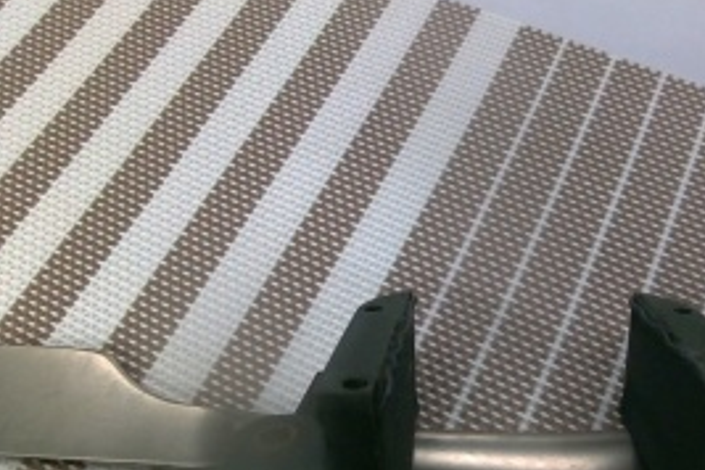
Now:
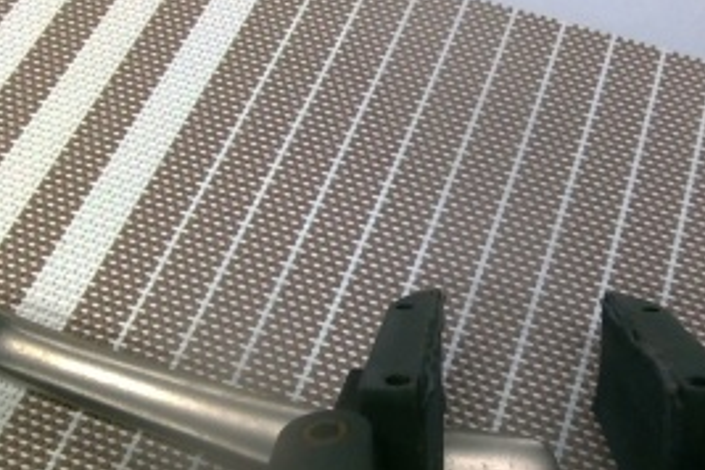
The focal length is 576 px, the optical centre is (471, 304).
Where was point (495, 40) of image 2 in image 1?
out of view
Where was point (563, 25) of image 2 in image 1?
out of view
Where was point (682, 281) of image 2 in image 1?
out of view
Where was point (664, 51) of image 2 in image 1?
out of view
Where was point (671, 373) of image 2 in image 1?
on the gripper
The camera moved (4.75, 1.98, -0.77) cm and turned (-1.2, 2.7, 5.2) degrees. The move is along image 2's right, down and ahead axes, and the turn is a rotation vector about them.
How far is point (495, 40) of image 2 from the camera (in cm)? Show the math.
Match in image 1: out of view, so can't triangulate
Estimated depth ≈ 14.1 cm
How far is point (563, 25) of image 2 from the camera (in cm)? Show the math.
Match in image 1: out of view, so can't triangulate
Estimated depth ≈ 14.3 cm
